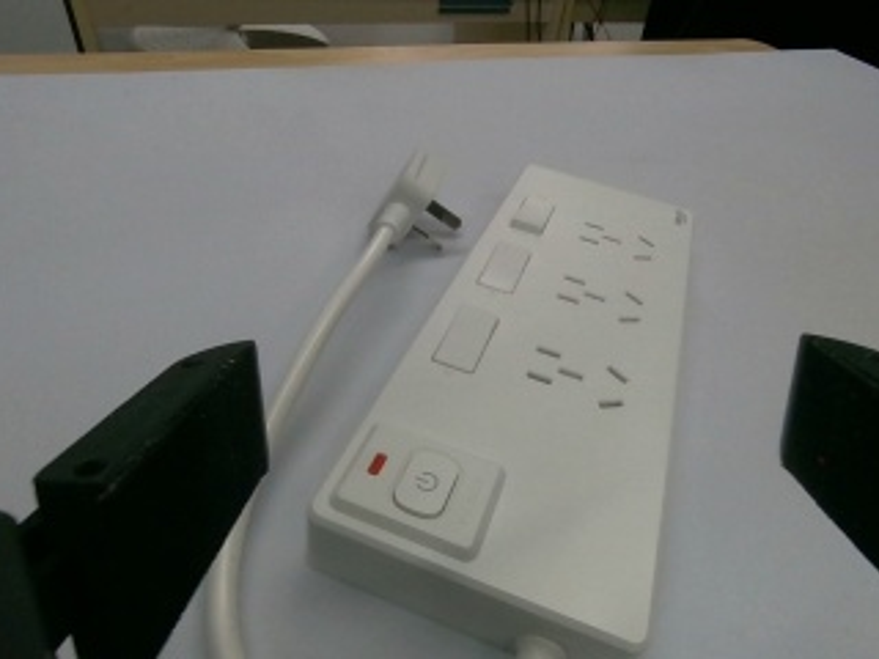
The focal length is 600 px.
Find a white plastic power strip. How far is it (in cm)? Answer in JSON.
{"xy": [526, 413], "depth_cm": 17.7}
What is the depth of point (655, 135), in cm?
40.9
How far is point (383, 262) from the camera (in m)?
0.26
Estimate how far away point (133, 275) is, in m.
0.23
